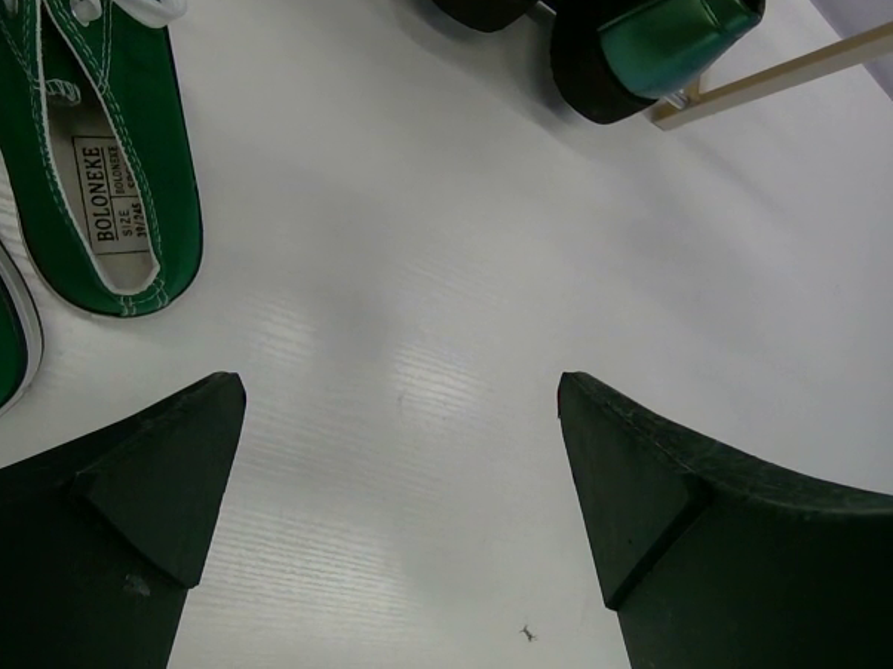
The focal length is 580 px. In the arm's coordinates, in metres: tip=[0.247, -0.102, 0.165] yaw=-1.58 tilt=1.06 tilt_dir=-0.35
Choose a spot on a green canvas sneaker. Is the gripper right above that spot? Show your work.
Green canvas sneaker: at (67, 46)
Going straight down, the gripper lands at: (244, 375)
Offset right in the picture ≈ -0.079 m
Offset up in the picture ≈ 0.115 m
Picture right, in the arm's axes = (cos(yaw), sin(yaw)) = (cos(-1.58), sin(-1.58)) = (-0.009, -1.000)
Picture up, in the arm's axes = (-sin(yaw), cos(yaw)) = (1.000, -0.009)
Move = offset right × picture right + offset up × picture up = -0.079 × (-0.009, -1.000) + 0.115 × (1.000, -0.009) = (0.116, 0.078) m
Goal = tip + move = (0.247, -0.102) + (0.116, 0.078) = (0.363, -0.024) m
Length of the move = √(0.116² + 0.078²) = 0.140 m
Lined up (within 0.02 m)? 0.140 ≥ 0.02, so no
